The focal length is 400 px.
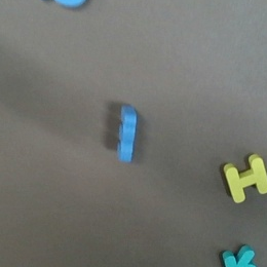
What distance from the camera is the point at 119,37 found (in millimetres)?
266

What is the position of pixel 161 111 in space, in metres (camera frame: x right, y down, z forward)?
(0.020, -0.016, 0.286)

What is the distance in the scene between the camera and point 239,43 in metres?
0.274

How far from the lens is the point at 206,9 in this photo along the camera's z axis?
265 millimetres

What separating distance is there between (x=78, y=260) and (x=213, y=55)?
19.3 cm

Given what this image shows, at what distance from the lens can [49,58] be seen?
26.7 cm

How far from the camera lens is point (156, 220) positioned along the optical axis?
0.317 m

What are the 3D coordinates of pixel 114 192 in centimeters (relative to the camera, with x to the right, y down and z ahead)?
(-1.5, 4.5, 30.6)

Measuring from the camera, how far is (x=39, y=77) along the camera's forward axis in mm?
271

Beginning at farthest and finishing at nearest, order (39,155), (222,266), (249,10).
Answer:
(222,266)
(39,155)
(249,10)

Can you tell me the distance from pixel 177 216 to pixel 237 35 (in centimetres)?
14.5

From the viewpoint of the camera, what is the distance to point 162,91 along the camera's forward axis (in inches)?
11.08

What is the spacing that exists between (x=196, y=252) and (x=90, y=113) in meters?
0.148

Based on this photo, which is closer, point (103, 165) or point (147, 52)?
point (147, 52)

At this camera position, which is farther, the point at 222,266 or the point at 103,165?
the point at 222,266

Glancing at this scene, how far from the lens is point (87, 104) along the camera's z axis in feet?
0.920

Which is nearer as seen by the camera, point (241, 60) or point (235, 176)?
point (241, 60)

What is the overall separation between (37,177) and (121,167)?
63 millimetres

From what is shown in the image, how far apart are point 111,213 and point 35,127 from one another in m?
0.089

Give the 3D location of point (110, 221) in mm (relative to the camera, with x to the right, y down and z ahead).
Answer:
(-18, 70, 314)

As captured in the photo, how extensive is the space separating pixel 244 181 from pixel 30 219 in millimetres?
168

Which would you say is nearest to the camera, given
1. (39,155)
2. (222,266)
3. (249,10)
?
(249,10)

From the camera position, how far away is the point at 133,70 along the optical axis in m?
0.274
